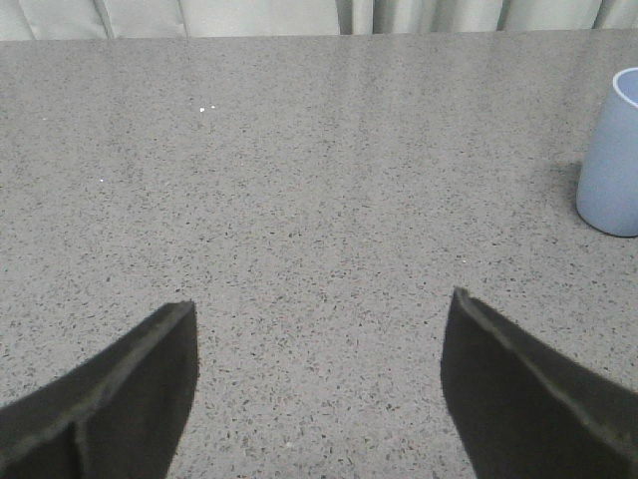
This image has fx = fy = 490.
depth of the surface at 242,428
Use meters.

0.26 metres or so.

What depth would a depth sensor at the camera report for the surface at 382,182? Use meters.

0.42 metres from the camera.

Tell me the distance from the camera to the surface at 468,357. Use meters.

Maybe 0.10 metres.

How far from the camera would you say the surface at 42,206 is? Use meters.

I'd estimate 0.39 metres.

